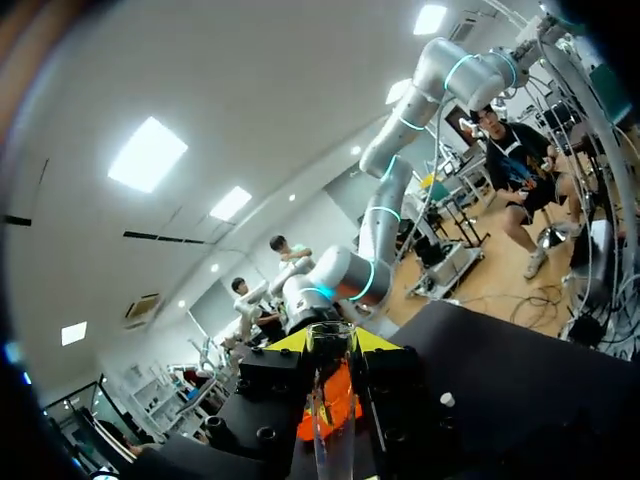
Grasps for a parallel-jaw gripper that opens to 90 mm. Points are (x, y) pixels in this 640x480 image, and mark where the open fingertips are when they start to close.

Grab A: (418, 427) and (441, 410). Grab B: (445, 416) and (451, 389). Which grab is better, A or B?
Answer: B

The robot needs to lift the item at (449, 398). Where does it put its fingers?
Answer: [[440, 410], [458, 394]]

